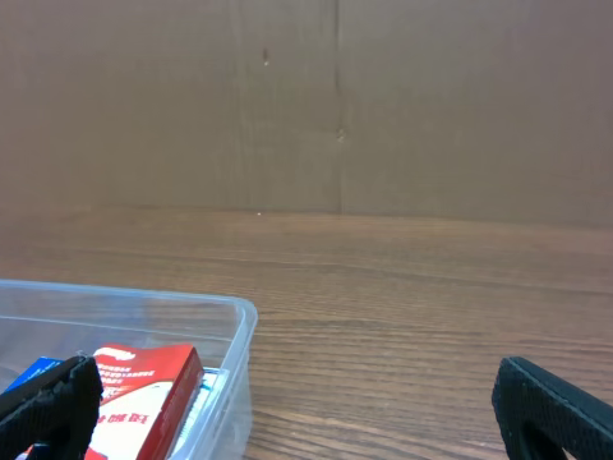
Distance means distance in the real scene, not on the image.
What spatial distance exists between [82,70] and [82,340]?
1.617 ft

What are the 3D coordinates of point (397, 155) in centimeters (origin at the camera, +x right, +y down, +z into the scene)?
(13.0, -10.7, 59.6)

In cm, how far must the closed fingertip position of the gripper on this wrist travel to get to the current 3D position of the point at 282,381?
26.7

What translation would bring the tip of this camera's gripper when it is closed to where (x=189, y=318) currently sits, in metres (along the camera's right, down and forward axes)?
(-0.081, 0.029, 0.201)

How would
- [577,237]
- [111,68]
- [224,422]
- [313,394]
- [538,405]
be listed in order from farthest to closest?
[111,68] → [577,237] → [313,394] → [224,422] → [538,405]

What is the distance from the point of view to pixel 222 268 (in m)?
0.517

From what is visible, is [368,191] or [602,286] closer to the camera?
[602,286]

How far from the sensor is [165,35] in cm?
58.5

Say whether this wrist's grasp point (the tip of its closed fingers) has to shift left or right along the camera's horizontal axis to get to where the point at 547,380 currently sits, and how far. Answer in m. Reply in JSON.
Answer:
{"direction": "right", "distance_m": 0.049}

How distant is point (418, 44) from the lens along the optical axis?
20.74 inches

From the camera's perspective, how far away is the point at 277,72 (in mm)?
578

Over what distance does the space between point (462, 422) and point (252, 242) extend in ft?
1.169

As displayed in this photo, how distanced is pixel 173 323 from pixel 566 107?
0.527 m

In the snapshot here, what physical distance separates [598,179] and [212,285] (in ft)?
1.695

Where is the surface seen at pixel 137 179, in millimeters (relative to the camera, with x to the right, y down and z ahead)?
(-294, -88, 708)

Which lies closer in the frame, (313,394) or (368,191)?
(313,394)

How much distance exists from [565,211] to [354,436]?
0.466 metres

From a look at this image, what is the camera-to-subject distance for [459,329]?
396 mm

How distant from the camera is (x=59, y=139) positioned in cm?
70.5

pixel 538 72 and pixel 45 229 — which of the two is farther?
pixel 45 229

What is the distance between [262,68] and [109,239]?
33.7 cm

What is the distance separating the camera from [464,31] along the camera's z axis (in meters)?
0.510

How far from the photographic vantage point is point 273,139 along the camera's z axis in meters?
0.624

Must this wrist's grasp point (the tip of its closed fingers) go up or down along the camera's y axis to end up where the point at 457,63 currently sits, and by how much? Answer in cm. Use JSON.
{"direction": "up", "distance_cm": 24.5}

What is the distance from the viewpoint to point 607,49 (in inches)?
19.25

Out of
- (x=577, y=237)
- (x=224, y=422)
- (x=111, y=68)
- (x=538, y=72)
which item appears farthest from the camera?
(x=111, y=68)

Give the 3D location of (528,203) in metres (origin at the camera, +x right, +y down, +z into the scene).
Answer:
(0.310, -0.037, 0.589)
